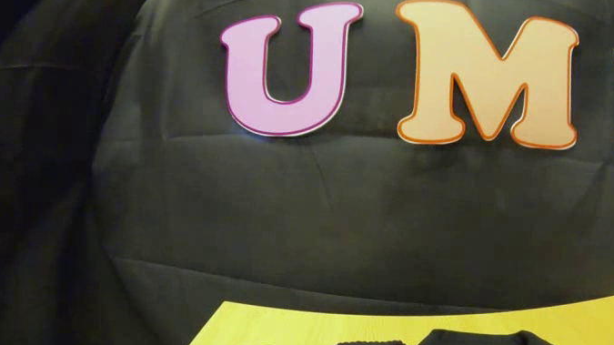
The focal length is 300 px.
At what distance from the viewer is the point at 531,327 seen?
29.8 centimetres

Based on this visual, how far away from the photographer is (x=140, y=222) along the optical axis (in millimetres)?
600

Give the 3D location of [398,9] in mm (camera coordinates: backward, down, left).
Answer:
(-409, -329, -132)

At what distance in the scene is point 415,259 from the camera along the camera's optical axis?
0.460 metres

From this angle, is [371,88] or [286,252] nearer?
[371,88]

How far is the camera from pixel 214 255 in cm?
58.0

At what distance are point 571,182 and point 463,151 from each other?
22.2 cm

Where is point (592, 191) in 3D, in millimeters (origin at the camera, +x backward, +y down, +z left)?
(-329, 15, -508)

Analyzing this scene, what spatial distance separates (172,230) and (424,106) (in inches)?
22.93

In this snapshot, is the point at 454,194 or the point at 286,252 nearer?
the point at 454,194

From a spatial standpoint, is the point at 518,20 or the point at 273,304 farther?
the point at 273,304

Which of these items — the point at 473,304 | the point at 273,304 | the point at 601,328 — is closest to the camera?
the point at 601,328

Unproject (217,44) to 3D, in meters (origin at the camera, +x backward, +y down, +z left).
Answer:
(-0.559, -0.321, 0.212)

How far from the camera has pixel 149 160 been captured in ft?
1.973

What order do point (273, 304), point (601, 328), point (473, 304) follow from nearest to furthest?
point (601, 328) → point (473, 304) → point (273, 304)

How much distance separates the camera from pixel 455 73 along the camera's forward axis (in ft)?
1.299

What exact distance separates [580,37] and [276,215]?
720mm

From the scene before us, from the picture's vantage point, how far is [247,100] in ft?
1.782

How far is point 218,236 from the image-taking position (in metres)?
0.575

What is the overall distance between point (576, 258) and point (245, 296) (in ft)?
2.321

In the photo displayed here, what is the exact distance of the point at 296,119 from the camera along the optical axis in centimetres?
51.1

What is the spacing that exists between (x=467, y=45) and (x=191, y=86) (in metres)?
0.544

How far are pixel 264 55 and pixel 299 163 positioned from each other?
25.6 centimetres
